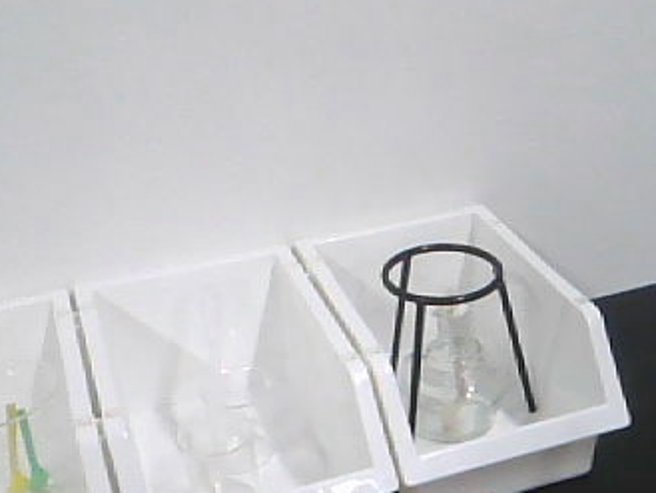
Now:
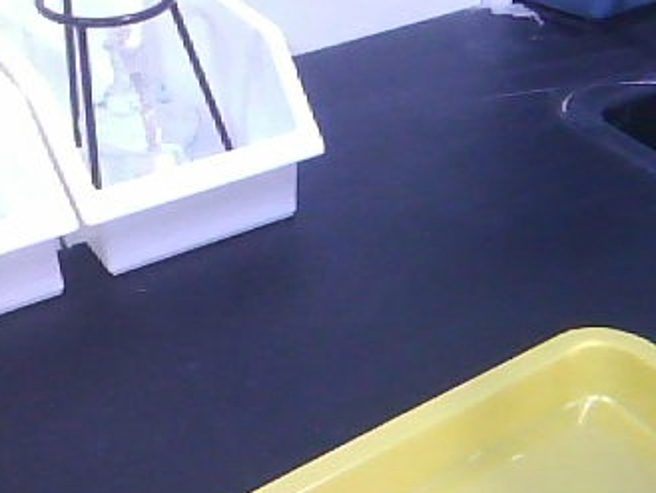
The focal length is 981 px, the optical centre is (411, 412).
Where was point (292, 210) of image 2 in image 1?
[587, 469]
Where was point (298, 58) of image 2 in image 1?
[600, 307]
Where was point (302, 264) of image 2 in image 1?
out of view
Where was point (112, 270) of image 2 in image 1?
out of view
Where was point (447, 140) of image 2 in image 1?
out of view
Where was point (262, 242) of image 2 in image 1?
out of view
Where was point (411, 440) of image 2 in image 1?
out of view
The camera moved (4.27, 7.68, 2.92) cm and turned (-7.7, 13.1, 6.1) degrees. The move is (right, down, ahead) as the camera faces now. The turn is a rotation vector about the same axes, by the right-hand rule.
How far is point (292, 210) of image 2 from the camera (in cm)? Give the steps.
In image 1: (587, 469)
Lens distortion: small
Without the rotation = (587, 469) rotated by (7.7, -13.1, -6.1) degrees = (359, 330)
Shift in y = 330 − 210 = 120 px
Pixels from centre = 330 − 412 = -82 px
Depth = (focal length × move down − pixels from centre × move ahead) ÷ shift = (981 × 7.68 − (-82) × 2.92) ÷ 120 = (7534.08 − (-239.44)) ÷ 120 = 7773.52 ÷ 120 = 64.8 cm
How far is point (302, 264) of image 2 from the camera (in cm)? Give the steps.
In image 1: out of view, so can't triangulate
Depth ≈ 61.5 cm
